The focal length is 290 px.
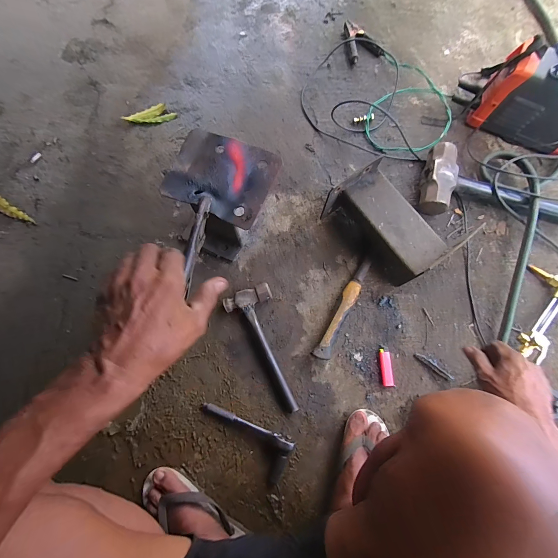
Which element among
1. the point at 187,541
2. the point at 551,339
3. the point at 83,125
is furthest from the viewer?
the point at 83,125

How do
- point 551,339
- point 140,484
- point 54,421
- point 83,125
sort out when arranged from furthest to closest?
point 83,125 → point 551,339 → point 140,484 → point 54,421

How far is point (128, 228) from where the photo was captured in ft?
2.215

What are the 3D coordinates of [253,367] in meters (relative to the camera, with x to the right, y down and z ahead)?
(-0.053, 0.185, 0.597)

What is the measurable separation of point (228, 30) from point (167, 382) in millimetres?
939

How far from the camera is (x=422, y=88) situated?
2.407 ft

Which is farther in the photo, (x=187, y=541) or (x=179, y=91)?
(x=179, y=91)

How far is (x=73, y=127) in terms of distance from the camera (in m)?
0.737

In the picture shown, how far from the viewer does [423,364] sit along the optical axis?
586 mm

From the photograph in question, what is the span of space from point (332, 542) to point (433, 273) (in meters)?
0.525

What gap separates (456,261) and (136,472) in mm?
792

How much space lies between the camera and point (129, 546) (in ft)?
0.981

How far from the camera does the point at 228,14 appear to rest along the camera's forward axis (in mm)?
814

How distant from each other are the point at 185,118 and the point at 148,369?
716 mm

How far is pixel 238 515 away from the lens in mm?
530

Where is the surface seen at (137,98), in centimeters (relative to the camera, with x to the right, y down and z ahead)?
(-37.3, -47.7, 75.7)

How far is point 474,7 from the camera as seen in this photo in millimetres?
790

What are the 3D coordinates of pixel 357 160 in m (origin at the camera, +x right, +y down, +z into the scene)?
(0.192, -0.292, 0.704)

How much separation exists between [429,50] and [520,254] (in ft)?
1.958

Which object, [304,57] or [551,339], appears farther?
[304,57]

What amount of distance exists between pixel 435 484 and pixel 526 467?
2.39 inches

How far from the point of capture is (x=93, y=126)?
29.17 inches

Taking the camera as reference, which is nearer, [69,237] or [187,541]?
[187,541]
